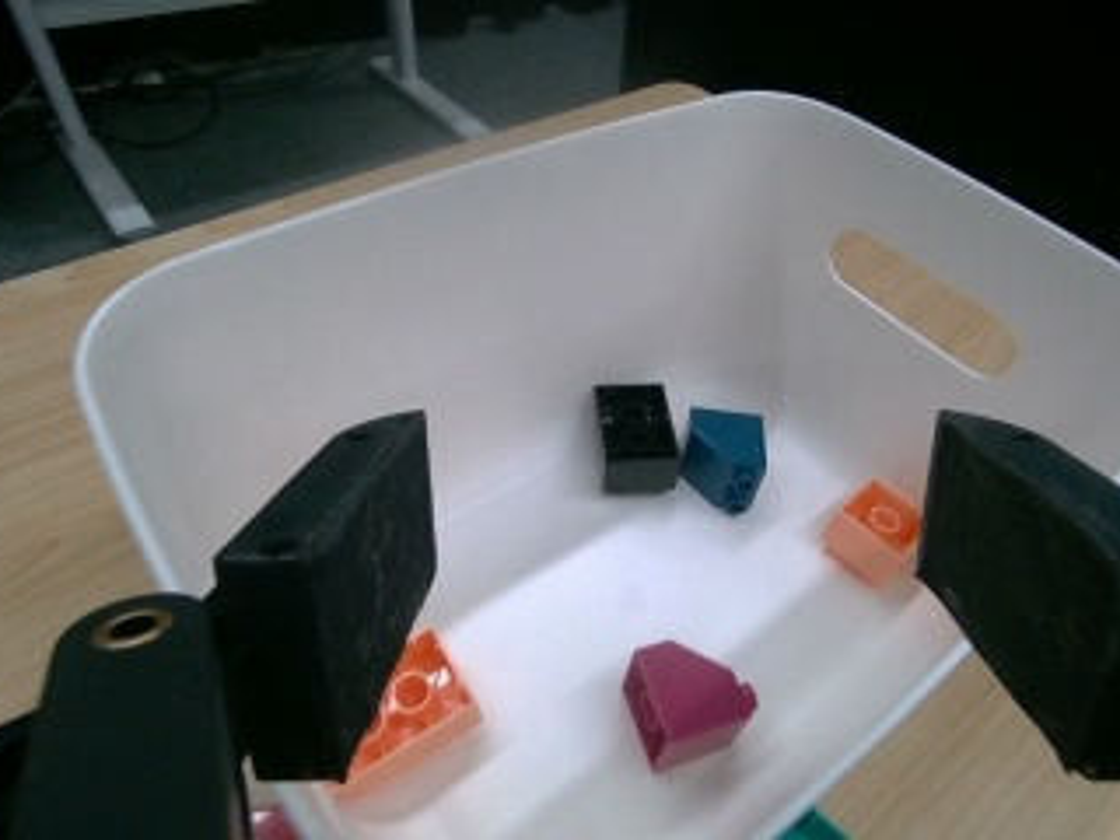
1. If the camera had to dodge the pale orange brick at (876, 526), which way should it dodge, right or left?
Left
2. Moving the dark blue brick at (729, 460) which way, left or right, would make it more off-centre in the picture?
Right
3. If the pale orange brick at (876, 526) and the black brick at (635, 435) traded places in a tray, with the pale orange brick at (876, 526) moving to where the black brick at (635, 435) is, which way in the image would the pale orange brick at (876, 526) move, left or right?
Left
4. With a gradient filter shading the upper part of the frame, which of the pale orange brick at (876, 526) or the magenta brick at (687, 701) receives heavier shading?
The pale orange brick
